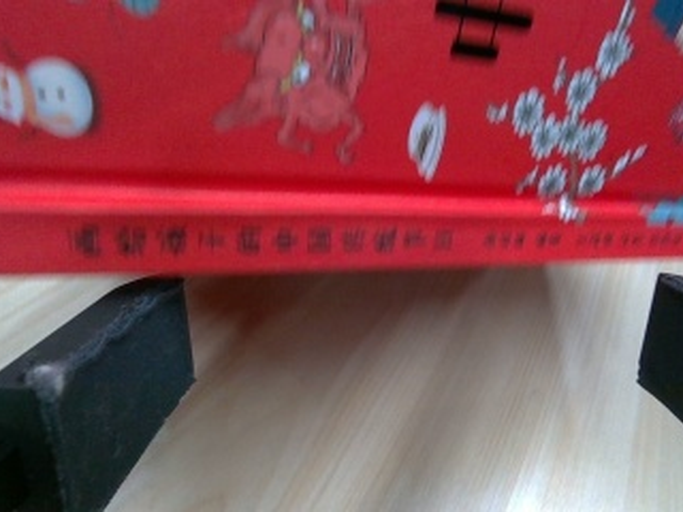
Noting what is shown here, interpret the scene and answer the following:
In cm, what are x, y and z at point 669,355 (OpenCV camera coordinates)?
(5.5, 1.7, 7.4)

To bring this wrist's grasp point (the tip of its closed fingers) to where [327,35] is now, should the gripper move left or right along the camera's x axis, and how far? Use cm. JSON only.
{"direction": "left", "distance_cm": 2.0}

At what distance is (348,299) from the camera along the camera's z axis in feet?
0.738

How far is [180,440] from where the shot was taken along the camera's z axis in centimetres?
17.2

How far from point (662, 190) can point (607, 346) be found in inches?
5.35

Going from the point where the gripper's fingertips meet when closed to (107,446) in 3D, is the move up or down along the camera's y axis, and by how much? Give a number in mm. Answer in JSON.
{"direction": "down", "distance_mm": 19}

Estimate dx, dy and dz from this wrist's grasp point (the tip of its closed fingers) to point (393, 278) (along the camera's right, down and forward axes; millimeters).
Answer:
(9, 5, 125)

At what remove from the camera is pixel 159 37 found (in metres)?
0.068

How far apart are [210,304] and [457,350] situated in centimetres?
11.6

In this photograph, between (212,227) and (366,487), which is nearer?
(212,227)

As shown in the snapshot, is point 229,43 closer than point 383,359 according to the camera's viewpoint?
Yes

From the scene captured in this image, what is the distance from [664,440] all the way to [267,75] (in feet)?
0.728

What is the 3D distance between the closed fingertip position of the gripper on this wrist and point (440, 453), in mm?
99

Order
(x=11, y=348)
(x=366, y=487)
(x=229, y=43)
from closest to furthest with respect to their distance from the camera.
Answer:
(x=229, y=43)
(x=366, y=487)
(x=11, y=348)

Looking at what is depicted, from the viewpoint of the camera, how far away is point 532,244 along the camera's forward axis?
9.7cm

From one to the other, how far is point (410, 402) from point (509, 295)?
8.5 centimetres

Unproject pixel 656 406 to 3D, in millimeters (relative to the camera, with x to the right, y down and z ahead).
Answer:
(146, 70, 203)

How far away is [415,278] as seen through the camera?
9.36 inches

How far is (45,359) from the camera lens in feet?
0.188

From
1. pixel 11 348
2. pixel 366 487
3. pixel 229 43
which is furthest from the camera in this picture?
pixel 11 348

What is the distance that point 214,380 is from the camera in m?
0.190

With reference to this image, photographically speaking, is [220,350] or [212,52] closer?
[212,52]

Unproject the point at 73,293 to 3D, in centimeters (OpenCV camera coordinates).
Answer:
(-12.0, 1.7, 21.5)

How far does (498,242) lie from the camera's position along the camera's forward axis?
0.095 m

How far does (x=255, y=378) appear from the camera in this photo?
0.630ft

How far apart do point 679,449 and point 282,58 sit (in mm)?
225

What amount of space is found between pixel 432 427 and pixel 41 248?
15.5cm
